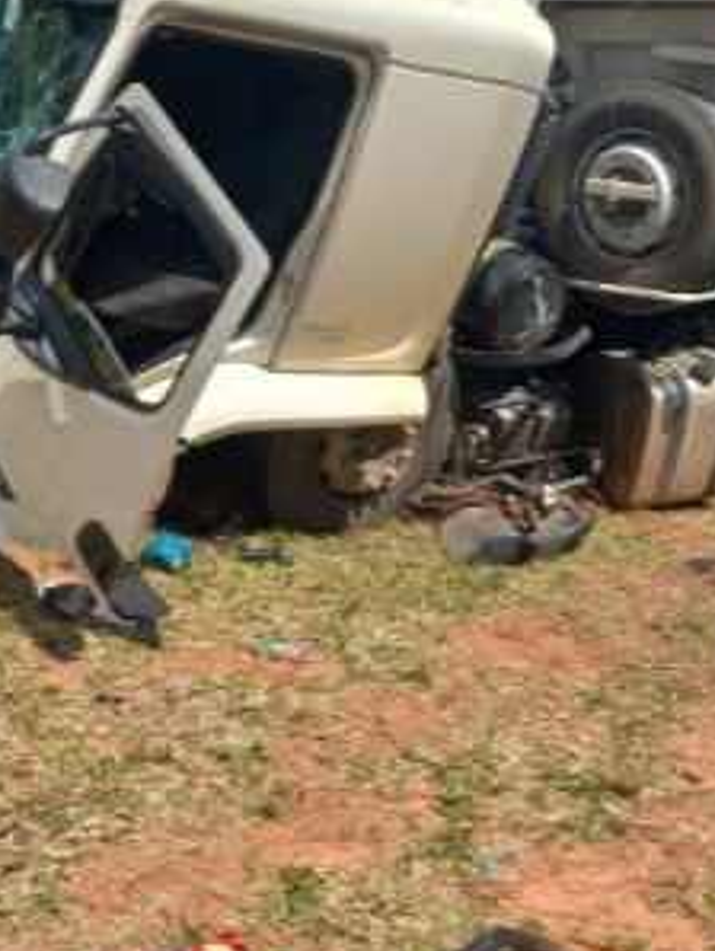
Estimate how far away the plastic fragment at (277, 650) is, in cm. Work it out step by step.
Opposite edges: (249, 646), (312, 652)
Real size ≈ 19.4 cm
Size in pixels = √((312 − 249)² + (652 − 646)²) = 63 px
Focal length ≈ 1690 px
Distance = focal length × real size ÷ size in pixels = 1690 × 19.4 ÷ 63 = 520.4 cm
